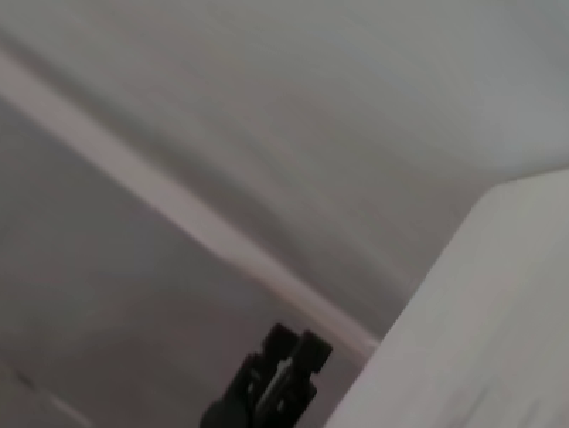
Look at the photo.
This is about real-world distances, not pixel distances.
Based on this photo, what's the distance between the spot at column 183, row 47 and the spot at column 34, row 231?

Best guess: 0.60m.

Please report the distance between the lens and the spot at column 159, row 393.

About 1.48m from the camera.

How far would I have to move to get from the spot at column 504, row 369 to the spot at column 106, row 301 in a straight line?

About 0.98m apart.

